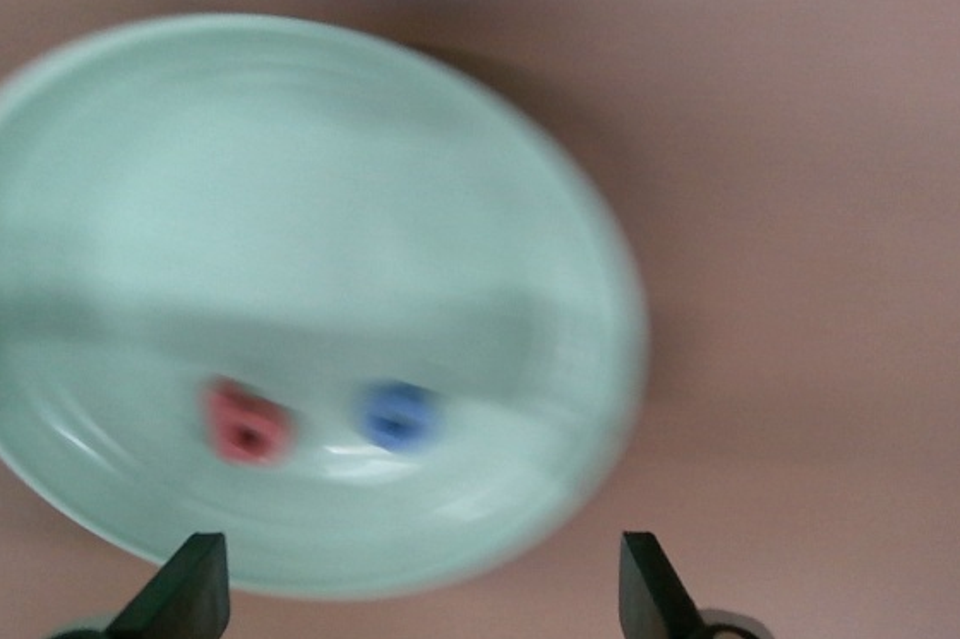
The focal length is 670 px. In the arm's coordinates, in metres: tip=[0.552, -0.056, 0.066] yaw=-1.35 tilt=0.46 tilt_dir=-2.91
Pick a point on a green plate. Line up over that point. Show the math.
Green plate: at (282, 206)
Where the gripper would land: (434, 370)
Error right in the picture ≈ -0.042 m
Error up in the picture ≈ 0.060 m
Picture right, in the arm's axes = (cos(yaw), sin(yaw)) = (cos(-1.35), sin(-1.35)) = (0.219, -0.976)
Picture up, in the arm's axes = (-sin(yaw), cos(yaw)) = (0.976, 0.219)
Move = error right × picture right + error up × picture up = -0.042 × (0.219, -0.976) + 0.060 × (0.976, 0.219) = (0.049, 0.054) m
New position = tip + move = (0.552, -0.056) + (0.049, 0.054) = (0.601, -0.002) m
Distance to move = √(0.049² + 0.054²) = 0.073 m
Lined up to begin with (within 0.02 m)? 0.073 ≥ 0.02, so no
